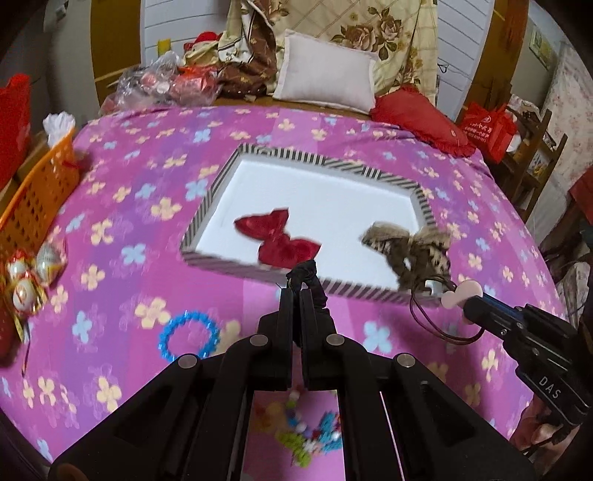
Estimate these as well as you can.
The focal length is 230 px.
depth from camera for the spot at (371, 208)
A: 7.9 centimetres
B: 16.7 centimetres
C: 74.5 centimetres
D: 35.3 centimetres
D: 35.3 centimetres
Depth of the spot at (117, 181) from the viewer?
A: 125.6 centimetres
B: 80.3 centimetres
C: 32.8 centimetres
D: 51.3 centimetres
C: 32.8 centimetres
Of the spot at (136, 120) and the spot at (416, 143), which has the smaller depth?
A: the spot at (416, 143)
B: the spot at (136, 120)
B: the spot at (136, 120)
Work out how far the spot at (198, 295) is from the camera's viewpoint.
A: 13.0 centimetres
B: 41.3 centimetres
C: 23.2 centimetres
C: 23.2 centimetres
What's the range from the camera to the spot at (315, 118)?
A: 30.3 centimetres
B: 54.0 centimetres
B: 54.0 centimetres
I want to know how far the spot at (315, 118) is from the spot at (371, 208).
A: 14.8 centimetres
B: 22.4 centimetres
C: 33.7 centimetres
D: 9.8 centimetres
C: 33.7 centimetres
